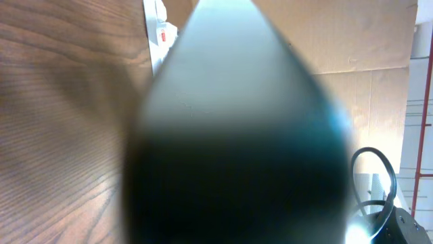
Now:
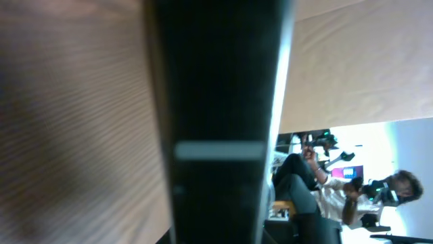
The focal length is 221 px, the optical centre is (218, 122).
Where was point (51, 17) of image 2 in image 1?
[14, 61]
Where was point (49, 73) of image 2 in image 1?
[1, 105]
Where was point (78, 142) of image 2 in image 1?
[11, 164]
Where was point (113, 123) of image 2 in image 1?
[47, 150]
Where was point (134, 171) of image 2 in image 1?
[57, 194]
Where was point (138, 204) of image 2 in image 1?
[53, 225]
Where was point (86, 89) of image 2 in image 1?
[30, 120]
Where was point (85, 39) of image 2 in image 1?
[40, 80]
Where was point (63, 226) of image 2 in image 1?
out of view
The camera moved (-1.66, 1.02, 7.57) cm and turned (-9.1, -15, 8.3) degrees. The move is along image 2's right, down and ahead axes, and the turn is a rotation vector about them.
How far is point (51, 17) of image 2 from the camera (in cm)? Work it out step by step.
Same point in image 1: (14, 61)
Lens distortion: small
With the camera's turn undone = (14, 61) rotated by (9.1, 15, -8.3) degrees = (89, 59)
Disparity in y = 59 - 17 = 42 px
Pixels from centre = 59 - 122 = -63 px
Depth = (focal length · move down - pixels from centre · move ahead) / disparity = (221 · 1.02 - (-63) · 7.57) / 42 = (225.42 - (-476.91)) / 42 = 702.33 / 42 = 16.7 cm
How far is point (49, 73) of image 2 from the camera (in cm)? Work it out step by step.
Same point in image 1: (1, 105)
Lens distortion: small
With the camera's turn undone = (1, 105) rotated by (9.1, 15, -8.3) degrees = (89, 98)
Disparity in x = 89 - 49 = 40 px
Pixels from centre = 89 - 218 = -129 px
Depth = (focal length · move right - pixels from centre · move ahead) / disparity = (221 · (-1.66) - (-129) · 7.57) / 40 = (-366.86 - (-976.53)) / 40 = 609.67 / 40 = 15.2 cm
